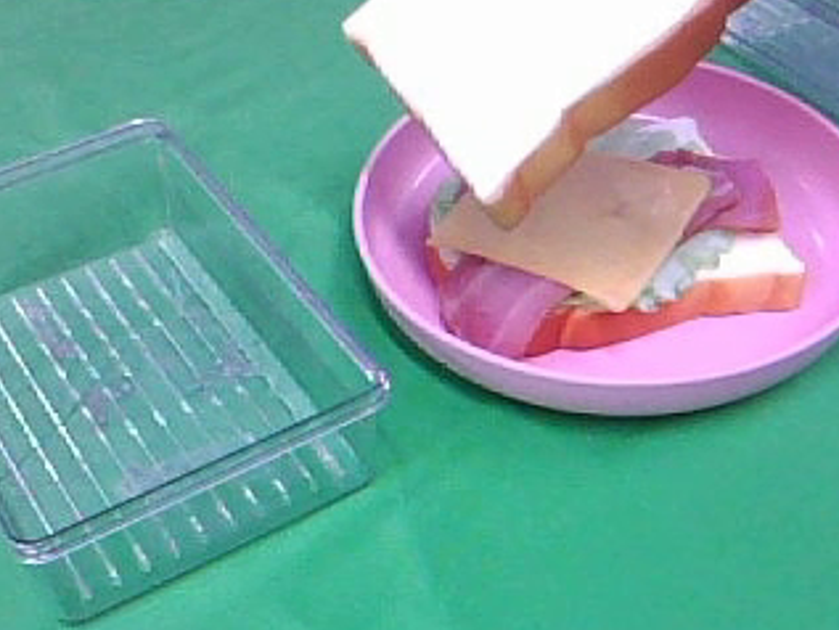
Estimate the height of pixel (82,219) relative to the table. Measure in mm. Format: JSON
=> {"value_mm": 20}
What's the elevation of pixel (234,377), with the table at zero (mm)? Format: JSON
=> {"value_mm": 0}
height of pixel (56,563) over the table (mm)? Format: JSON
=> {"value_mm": 34}
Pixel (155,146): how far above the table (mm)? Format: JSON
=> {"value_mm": 43}
